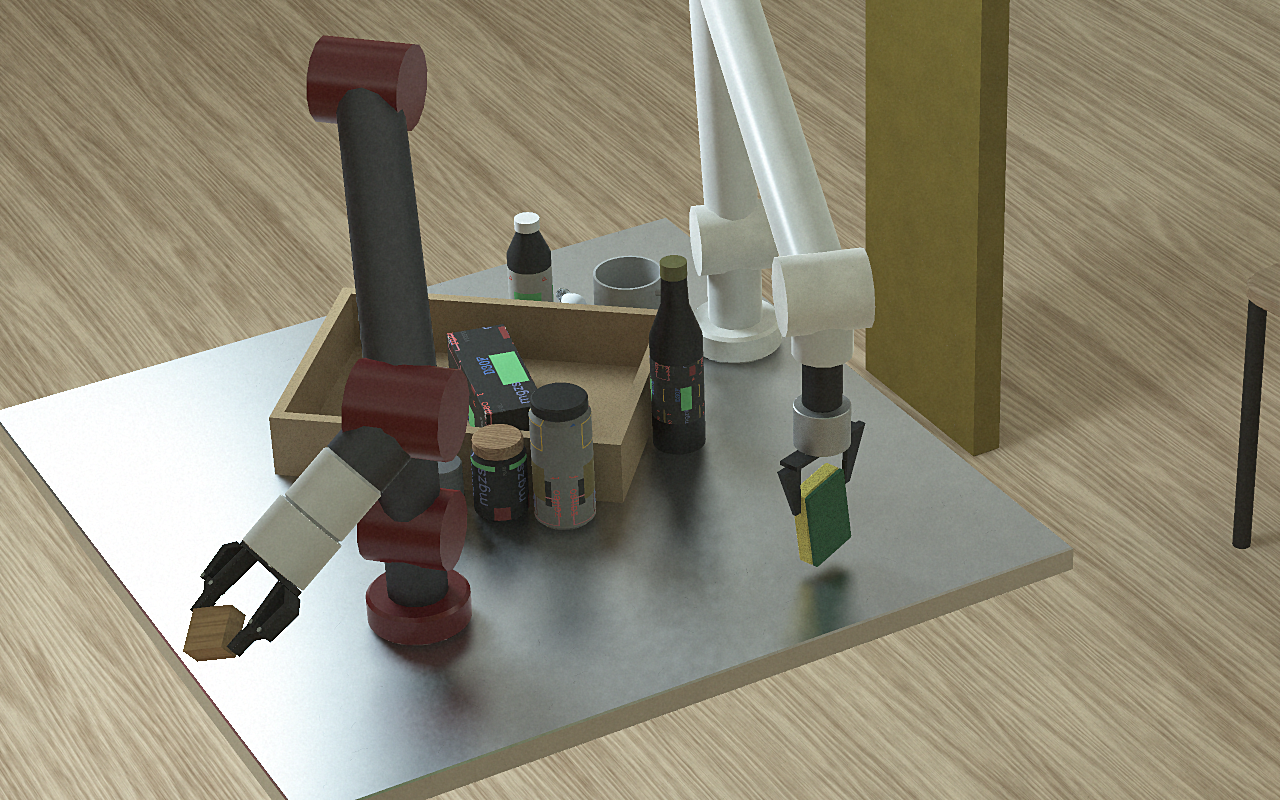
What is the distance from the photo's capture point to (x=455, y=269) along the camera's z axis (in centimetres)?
599.6

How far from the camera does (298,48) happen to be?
22.381ft

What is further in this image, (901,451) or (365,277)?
(901,451)

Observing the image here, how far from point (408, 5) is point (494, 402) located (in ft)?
10.99

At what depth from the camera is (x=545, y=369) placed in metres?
3.94

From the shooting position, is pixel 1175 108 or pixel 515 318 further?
pixel 1175 108

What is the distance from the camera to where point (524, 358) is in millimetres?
3968

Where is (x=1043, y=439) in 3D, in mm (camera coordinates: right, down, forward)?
(653, 64, 5435)

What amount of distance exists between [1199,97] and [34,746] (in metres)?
2.78

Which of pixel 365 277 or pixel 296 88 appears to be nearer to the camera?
pixel 365 277

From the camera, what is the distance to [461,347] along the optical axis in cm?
386.1

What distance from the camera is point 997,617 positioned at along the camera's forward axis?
5009 millimetres

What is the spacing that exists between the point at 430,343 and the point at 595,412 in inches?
33.74

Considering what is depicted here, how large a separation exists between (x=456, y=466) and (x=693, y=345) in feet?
0.98

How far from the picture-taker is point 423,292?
9.978 ft

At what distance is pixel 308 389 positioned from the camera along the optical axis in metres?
3.83

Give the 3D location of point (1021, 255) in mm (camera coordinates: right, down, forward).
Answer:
(678, -257, 5967)
